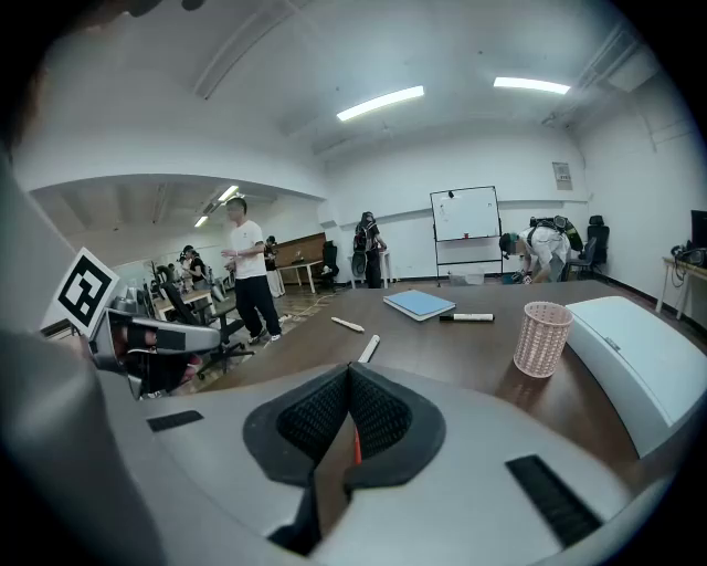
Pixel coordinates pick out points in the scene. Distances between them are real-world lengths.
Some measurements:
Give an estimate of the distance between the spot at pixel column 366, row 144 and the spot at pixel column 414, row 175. 50.5 in
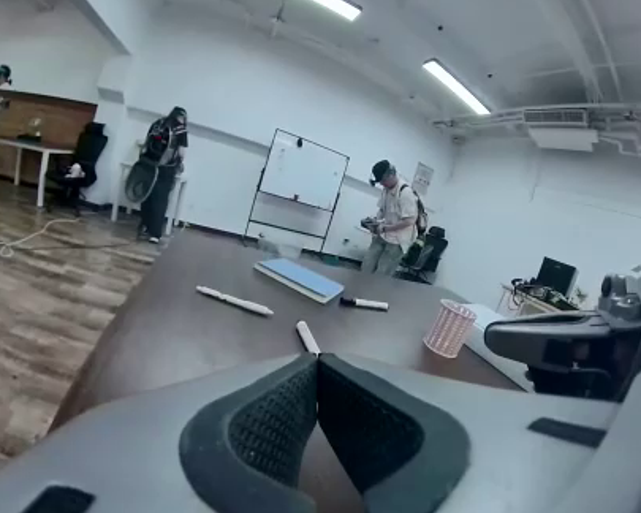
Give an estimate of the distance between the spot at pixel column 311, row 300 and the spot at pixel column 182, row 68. 143.0 in
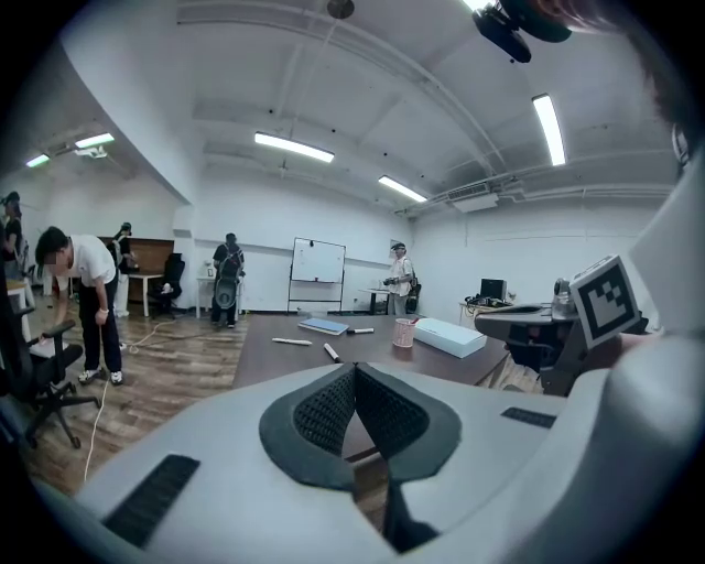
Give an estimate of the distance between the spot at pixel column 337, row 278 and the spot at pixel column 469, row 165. 145.7 in
